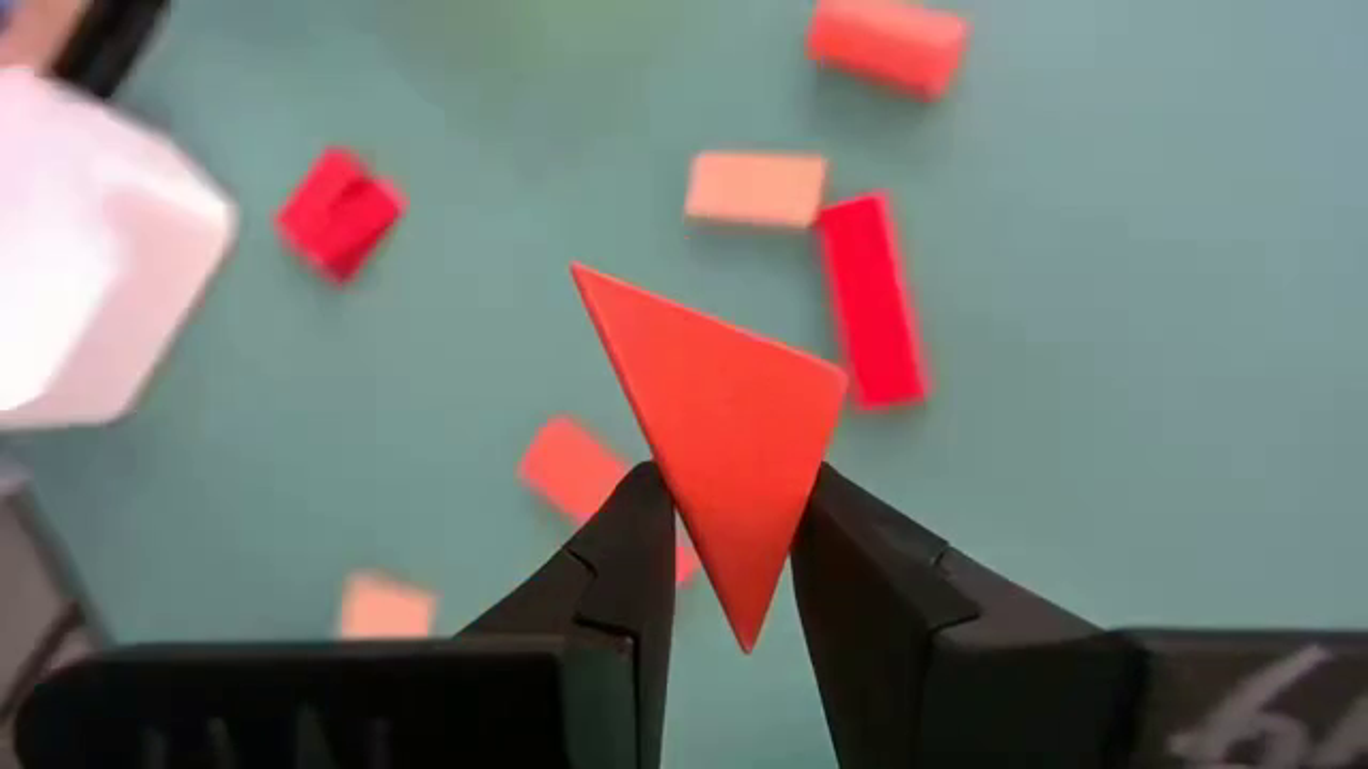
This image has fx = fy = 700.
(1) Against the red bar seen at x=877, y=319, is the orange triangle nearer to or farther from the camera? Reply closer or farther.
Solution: closer
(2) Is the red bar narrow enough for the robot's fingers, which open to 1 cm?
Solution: no
